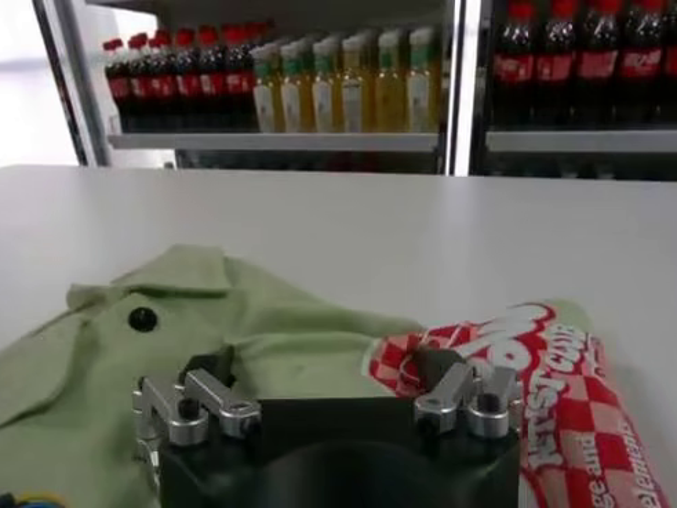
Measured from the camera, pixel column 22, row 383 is 21 cm away.
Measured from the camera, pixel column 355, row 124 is 102 cm away.
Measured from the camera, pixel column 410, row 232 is 37 cm away.
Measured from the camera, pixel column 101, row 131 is 195 cm away.
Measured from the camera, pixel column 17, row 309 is 29 cm away.
